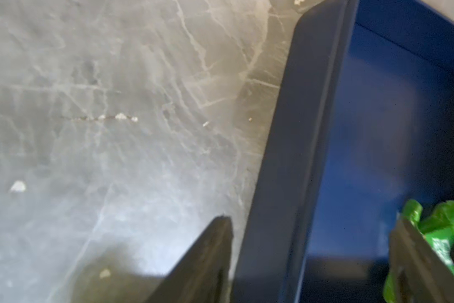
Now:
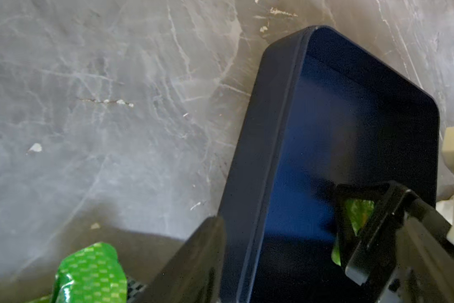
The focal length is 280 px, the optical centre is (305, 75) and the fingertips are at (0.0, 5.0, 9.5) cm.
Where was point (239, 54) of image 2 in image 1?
[269, 37]
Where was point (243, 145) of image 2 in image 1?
[271, 152]
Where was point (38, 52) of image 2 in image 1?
[5, 63]
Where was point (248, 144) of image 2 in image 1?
[277, 150]
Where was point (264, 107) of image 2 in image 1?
[296, 100]
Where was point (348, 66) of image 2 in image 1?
[411, 36]
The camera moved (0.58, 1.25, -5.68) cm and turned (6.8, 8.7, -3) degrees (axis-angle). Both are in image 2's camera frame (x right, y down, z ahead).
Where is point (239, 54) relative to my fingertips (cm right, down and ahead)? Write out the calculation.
In image 1: (269, 37)
Lens distortion: small
Corrected for the turn = (269, 37) rotated by (-6.8, -8.7, 3) degrees = (226, 67)
Shift in x = 226 − 239 = -13 px
Pixels from centre = 226 − 305 = -79 px
Depth = (focal length × move right − pixels from centre × move ahead) / shift = (280 × 0.58 − (-79) × (-5.68)) / (-13) = (162.4 − 448.72) / (-13) = -286.32 / (-13) = 22.0 cm
Right of the camera = (x − centre x) × depth / focal length = (239 − 305) × 22.0 / 280 = -5.2 cm
Down from the camera = (y − centre y) × depth / focal length = (54 − 75) × 22.0 / 280 = -1.6 cm
Offset = (right, down, depth) − fingertips = (-5.2, -1.6, 22.0) − (0.0, 5.0, 9.5) = (-5.2, -6.6, 12.5) cm
If I closed now, would that point be between the fingertips? no
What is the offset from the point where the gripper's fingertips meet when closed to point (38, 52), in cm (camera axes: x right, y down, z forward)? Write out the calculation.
In image 1: (5, 63)
Lens distortion: small
Corrected for the turn = (5, 63) rotated by (-6.8, -8.7, 3) degrees = (-104, 77)
Shift in x = -104 − 38 = -142 px
Pixels from centre = -104 − 305 = -409 px
Depth = (focal length × move right − pixels from centre × move ahead) / shift = (280 × 0.58 − (-409) × (-5.68)) / (-142) = (162.4 − 2323.12) / (-142) = -2160.72 / (-142) = 15.2 cm
Right of the camera ≈ -14.6 cm
Down from the camera ≈ -1.1 cm
Offset = (right, down, depth) − fingertips = (-14.6, -1.1, 15.2) − (0.0, 5.0, 9.5) = (-14.6, -6.1, 5.7) cm
If I closed now, would that point be between the fingertips? no
